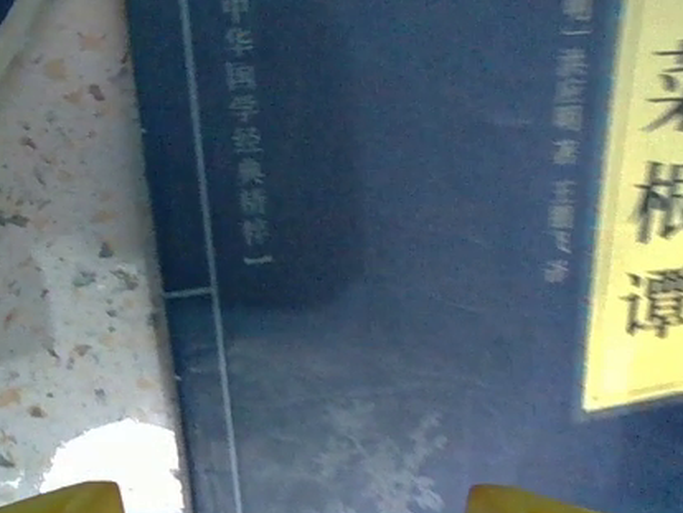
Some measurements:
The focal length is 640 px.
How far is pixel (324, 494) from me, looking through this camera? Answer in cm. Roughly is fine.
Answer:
Maybe 13 centimetres.
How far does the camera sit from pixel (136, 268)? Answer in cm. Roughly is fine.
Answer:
Around 11 centimetres.
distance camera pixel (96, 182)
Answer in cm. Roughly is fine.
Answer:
11 centimetres from the camera.
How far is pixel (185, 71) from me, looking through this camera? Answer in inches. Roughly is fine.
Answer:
4 inches from the camera.
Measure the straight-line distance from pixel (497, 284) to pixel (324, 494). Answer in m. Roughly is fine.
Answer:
Roughly 0.05 metres in a straight line.
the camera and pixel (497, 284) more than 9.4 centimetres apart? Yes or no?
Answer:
Yes
